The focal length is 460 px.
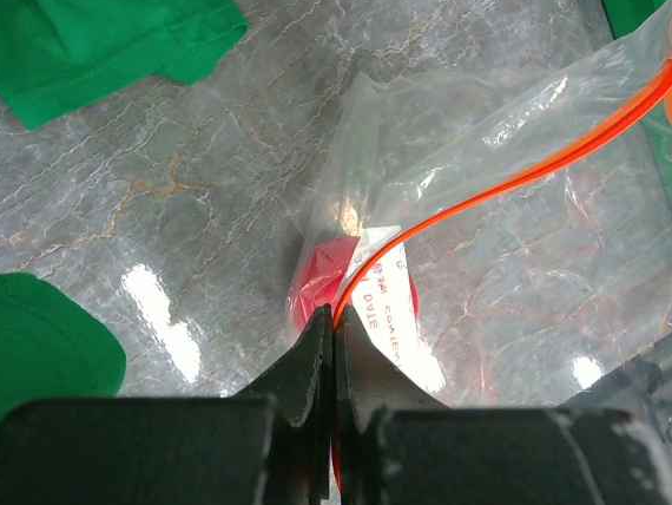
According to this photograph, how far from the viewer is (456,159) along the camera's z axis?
34.4 cm

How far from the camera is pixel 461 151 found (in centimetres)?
34.4

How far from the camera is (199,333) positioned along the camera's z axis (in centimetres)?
31.7

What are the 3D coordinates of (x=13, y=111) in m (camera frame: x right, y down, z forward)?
(-0.185, -0.081, 0.265)

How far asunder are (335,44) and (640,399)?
394 millimetres

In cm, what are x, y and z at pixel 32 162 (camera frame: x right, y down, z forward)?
(-18.7, -5.6, 28.5)

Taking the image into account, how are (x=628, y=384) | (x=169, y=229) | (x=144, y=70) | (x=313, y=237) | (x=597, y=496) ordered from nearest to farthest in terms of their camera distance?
(x=597, y=496) < (x=144, y=70) < (x=169, y=229) < (x=313, y=237) < (x=628, y=384)

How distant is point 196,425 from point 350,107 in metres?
0.312

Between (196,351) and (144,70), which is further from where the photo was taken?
(196,351)

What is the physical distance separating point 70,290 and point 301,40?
224 millimetres

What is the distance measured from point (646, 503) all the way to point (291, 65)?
0.320 meters

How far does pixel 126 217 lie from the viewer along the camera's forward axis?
0.984 ft

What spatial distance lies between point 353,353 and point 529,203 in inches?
11.89

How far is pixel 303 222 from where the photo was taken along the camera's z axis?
0.324 m

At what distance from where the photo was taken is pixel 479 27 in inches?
13.28

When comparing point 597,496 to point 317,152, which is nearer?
point 597,496

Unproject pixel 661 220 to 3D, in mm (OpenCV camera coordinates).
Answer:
(278, -28, 388)

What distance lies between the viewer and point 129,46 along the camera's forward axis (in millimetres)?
268

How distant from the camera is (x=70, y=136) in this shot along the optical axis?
11.35 inches

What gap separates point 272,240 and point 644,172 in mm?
311

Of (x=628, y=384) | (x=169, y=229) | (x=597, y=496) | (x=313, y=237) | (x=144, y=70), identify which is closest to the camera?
(x=597, y=496)

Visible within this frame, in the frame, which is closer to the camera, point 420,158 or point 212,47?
point 212,47

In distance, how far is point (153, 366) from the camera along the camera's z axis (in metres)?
0.312
